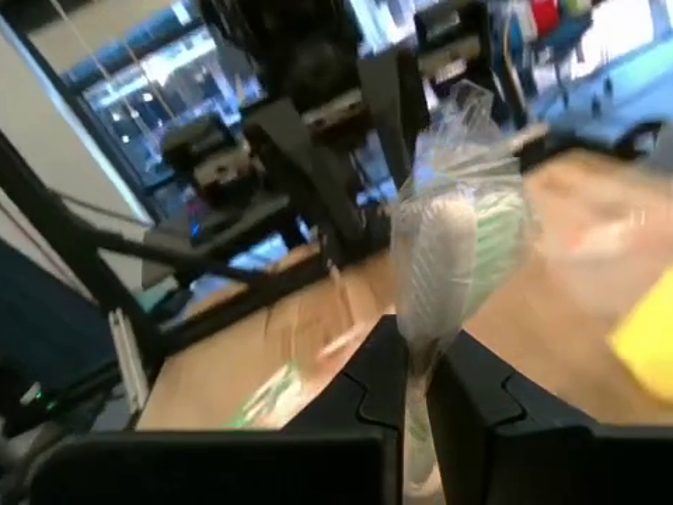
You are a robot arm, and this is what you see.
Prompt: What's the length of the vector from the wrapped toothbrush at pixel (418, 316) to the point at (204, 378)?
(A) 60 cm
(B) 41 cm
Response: A

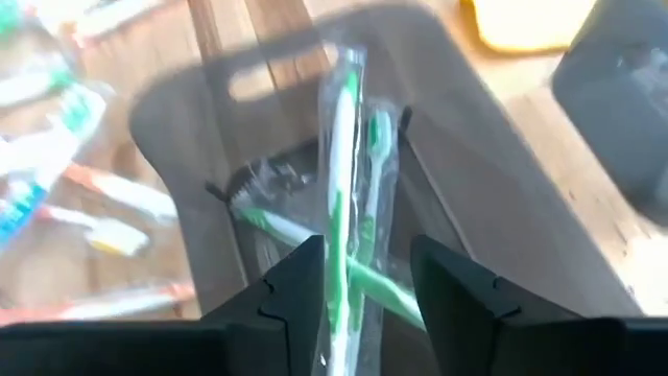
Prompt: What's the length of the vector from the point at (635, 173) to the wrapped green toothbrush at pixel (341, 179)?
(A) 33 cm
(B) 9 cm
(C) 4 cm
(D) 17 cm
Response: D

